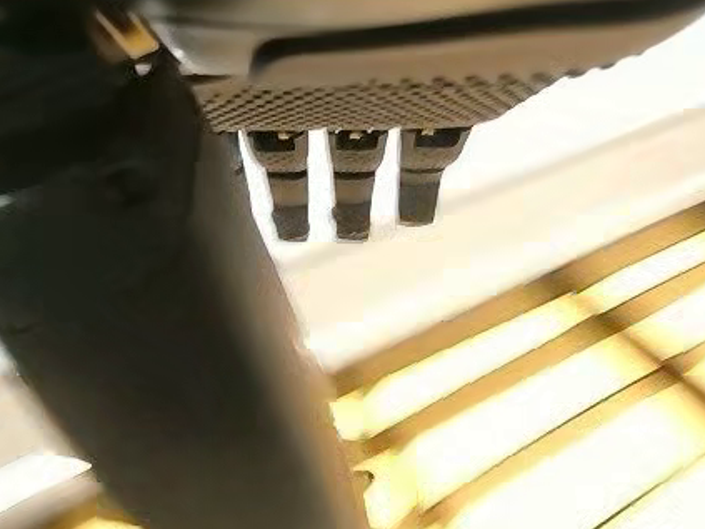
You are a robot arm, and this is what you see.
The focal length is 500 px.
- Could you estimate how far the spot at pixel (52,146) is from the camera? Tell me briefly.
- The distance from the camera to the spot at pixel (52,146) is 5.2cm.
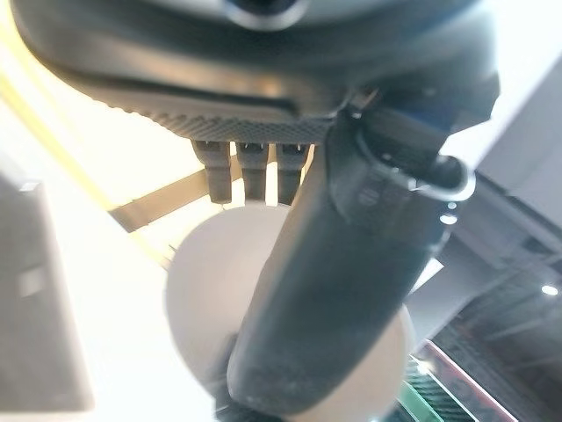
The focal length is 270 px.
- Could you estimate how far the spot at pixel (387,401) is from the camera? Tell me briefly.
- The distance from the camera to the spot at pixel (387,401) is 10.5cm.
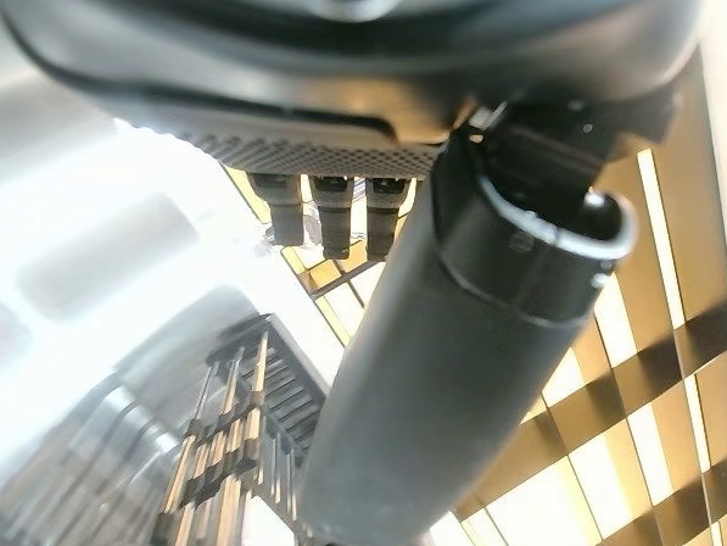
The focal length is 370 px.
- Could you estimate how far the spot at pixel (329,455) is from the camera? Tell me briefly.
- The distance from the camera to the spot at pixel (329,455) is 9.2cm.
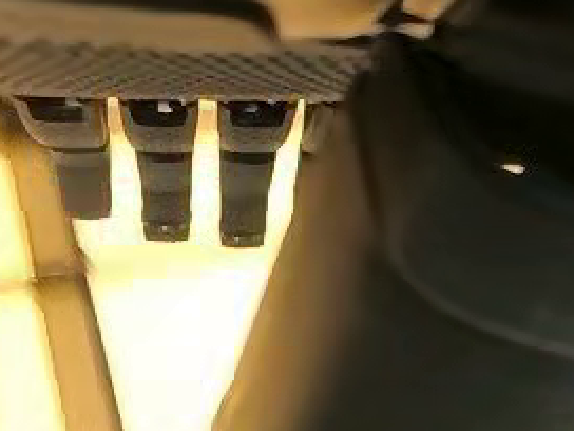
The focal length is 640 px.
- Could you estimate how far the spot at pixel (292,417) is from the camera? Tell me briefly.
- The distance from the camera to the spot at pixel (292,417) is 6.9cm.
